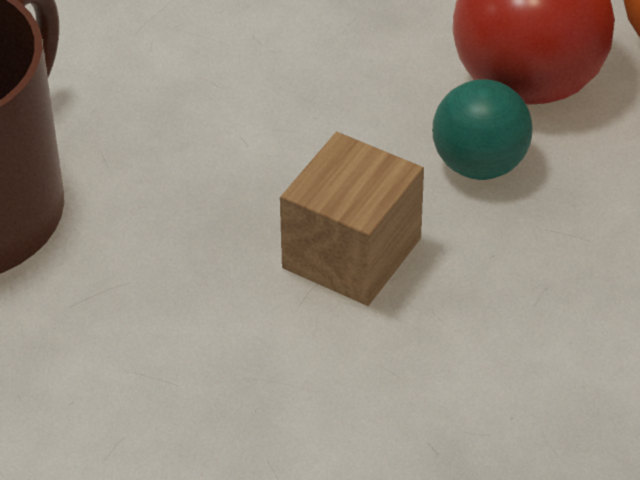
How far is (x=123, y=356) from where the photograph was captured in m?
0.806

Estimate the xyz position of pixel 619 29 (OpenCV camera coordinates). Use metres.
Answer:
(0.139, -0.098, 0.939)

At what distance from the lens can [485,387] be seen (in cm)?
79.4

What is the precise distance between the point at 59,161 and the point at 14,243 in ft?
0.148

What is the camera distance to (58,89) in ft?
2.998

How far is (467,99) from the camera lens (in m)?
0.847

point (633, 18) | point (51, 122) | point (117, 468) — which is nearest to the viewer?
point (117, 468)

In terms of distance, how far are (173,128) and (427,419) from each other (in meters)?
0.195

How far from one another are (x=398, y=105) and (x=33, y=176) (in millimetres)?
178

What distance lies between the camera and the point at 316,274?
0.828 meters

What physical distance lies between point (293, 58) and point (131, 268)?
0.146 meters

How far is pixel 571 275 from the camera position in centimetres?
83.4

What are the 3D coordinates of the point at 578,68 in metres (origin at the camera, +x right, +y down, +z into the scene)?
(0.111, -0.074, 0.869)

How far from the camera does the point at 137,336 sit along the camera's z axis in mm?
814

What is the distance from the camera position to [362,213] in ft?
2.624

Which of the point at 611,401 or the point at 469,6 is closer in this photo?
the point at 611,401
